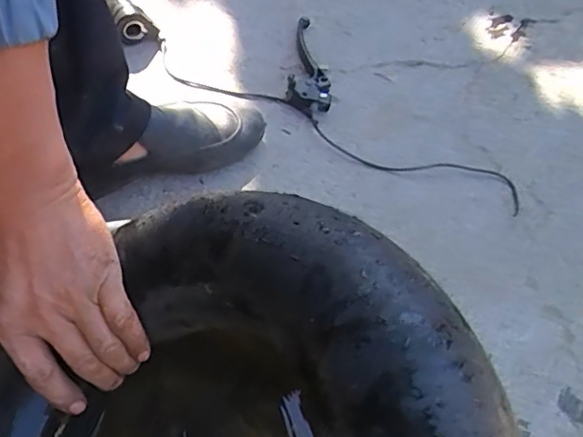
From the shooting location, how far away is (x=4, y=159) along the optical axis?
0.30 metres

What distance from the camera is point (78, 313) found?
0.32 m

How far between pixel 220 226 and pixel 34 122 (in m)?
0.12

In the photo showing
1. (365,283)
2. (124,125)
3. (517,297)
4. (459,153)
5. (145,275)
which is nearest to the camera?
(365,283)

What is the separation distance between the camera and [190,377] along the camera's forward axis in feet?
1.48

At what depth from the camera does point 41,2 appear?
289mm

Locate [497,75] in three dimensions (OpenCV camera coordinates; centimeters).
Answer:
(27.5, -19.4, 76.6)

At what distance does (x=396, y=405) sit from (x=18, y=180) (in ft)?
0.79

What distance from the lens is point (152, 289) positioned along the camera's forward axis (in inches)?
13.32

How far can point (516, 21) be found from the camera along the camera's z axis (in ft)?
2.71

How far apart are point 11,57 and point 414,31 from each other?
629 mm

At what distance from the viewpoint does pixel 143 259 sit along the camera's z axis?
13.69 inches

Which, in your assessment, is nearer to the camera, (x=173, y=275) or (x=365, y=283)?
(x=365, y=283)

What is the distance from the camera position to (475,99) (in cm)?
74.0

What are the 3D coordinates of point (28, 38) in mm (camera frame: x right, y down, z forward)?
(-143, -98, 283)

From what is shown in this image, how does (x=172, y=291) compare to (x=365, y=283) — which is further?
(x=172, y=291)

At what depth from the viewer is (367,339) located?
24.8 centimetres

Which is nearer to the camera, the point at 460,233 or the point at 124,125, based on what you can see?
the point at 124,125

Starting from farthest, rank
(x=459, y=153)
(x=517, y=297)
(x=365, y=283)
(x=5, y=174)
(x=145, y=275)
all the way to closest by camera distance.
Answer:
(x=459, y=153) > (x=517, y=297) > (x=145, y=275) > (x=5, y=174) > (x=365, y=283)

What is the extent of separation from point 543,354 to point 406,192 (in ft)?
0.71

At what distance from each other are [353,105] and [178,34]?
254 mm

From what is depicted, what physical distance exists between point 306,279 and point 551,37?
72.3 centimetres

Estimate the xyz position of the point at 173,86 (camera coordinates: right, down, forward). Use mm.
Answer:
(-153, -170, 690)
